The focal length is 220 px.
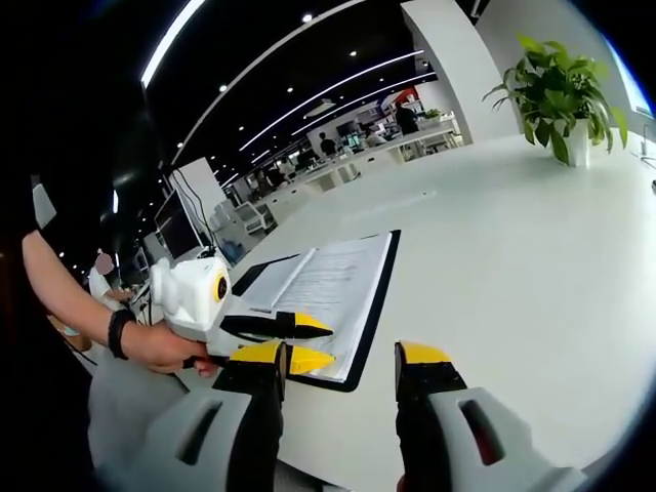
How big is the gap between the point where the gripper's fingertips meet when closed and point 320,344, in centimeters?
12.9

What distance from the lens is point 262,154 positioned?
16.947ft

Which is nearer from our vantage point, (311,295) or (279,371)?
(279,371)

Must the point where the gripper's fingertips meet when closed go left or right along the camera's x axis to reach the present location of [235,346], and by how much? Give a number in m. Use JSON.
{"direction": "left", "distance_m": 0.104}

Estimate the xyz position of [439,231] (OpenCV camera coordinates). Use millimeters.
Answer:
(179, -34, 348)

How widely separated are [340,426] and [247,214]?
3.57 meters

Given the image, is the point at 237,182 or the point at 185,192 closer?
the point at 185,192

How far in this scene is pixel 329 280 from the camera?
0.36 meters

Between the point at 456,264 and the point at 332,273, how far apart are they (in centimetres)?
20.6

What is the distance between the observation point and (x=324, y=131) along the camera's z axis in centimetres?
525.5

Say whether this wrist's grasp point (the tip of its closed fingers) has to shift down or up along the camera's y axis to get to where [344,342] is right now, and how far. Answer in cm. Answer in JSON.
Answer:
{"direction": "down", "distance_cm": 4.2}

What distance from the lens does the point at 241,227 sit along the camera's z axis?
350.6cm

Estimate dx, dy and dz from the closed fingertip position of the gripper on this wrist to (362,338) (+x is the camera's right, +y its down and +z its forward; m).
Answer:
(0.025, 0.038, 0.106)

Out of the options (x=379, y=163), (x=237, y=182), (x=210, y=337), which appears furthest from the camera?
(x=237, y=182)

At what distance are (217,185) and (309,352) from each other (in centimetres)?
517.1

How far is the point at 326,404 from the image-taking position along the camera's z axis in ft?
0.57

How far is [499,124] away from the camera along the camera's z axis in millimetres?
1708

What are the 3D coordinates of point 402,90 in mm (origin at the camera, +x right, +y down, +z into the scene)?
(1997, -4877, 5051)

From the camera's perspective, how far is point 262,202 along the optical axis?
11.056 feet

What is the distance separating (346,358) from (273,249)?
0.57 metres

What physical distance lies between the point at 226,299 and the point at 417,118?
5.05 metres

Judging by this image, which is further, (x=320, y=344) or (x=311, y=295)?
(x=311, y=295)

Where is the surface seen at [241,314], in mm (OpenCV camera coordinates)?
(-104, 69, 214)

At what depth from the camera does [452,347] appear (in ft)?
0.55

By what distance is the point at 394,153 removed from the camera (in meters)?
2.43

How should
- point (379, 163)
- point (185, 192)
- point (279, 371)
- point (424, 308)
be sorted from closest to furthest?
1. point (279, 371)
2. point (424, 308)
3. point (379, 163)
4. point (185, 192)

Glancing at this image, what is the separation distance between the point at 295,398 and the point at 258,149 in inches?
239.37
